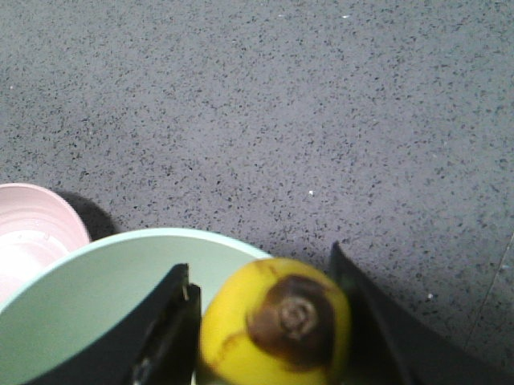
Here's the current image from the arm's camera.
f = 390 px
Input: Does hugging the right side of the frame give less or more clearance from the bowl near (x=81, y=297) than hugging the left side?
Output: more
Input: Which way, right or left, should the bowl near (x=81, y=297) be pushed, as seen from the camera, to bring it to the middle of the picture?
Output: right
